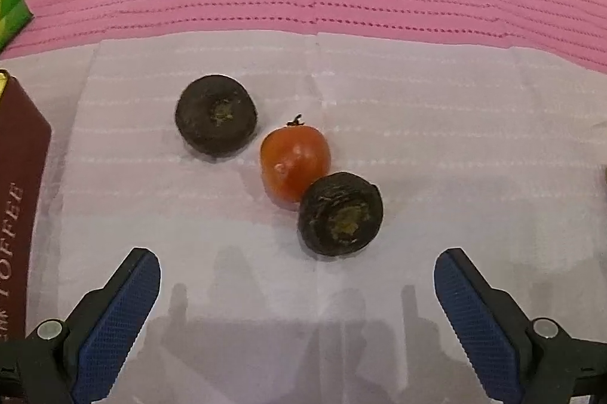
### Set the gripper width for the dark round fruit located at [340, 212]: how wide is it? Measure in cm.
3.4 cm

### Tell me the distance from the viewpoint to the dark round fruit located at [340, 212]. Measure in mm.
143 mm

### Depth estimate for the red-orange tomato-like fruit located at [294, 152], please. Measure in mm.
157 mm

